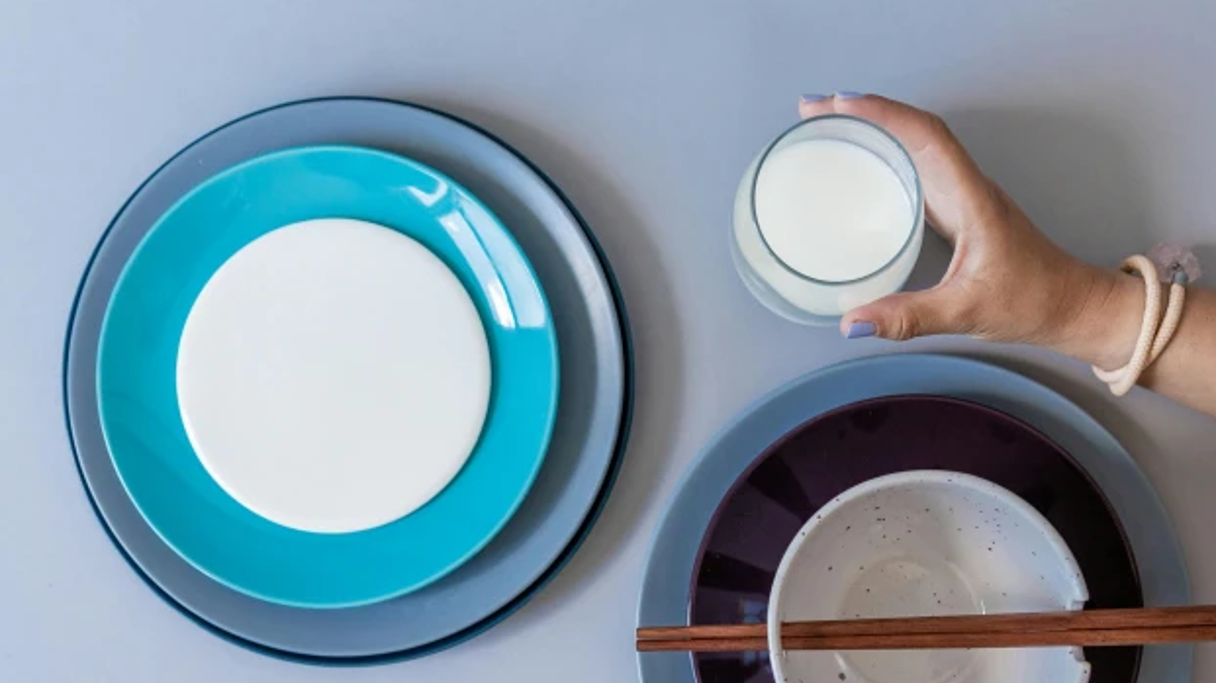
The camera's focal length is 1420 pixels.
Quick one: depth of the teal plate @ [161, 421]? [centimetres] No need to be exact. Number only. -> 64
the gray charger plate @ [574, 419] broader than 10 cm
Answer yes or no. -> yes
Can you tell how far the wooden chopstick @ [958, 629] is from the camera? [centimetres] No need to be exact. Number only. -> 58
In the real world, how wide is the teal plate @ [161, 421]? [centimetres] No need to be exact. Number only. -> 21
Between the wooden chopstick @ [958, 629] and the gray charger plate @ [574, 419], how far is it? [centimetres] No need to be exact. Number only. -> 19
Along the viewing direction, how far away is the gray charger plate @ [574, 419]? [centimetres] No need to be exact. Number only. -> 64
